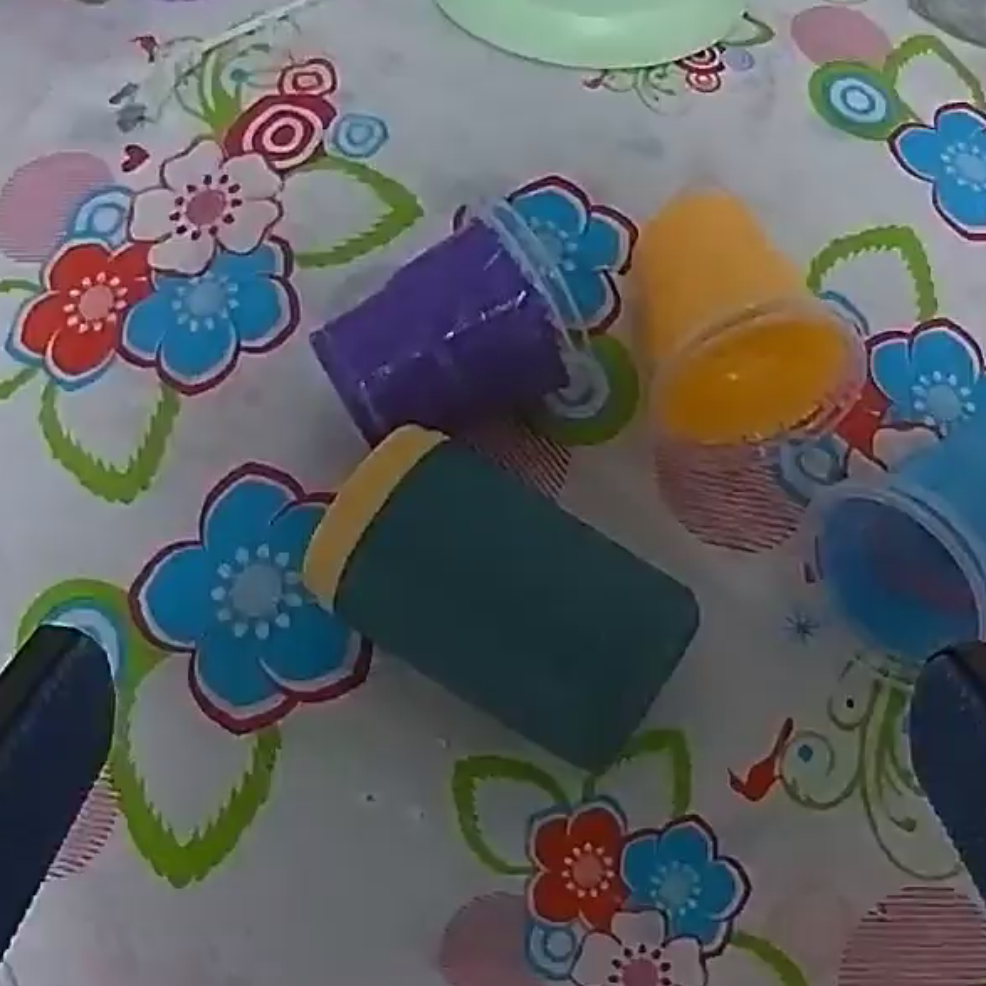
If the camera had to face the orange cup at [753, 353] squarely, which way would it rotate, right or left?
Answer: right
If this photo were printed on thin paper and viewed through the back against a light, would the blue cup at [978, 491] appear to the right or left of the purple cup at [464, 338]?
Answer: left
Which vertical rule-of-thirds line is the orange cup at [753, 353] nearer to: left or right?
Answer: right
Would the horizontal pixel coordinate of the centre be smaller than that of the blue cup at [978, 491]?
Answer: yes
